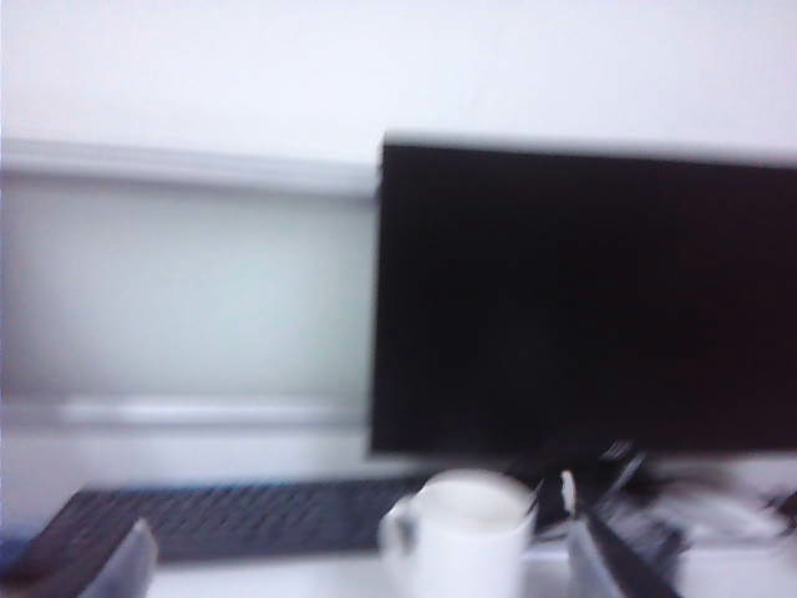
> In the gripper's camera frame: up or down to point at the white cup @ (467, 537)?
down
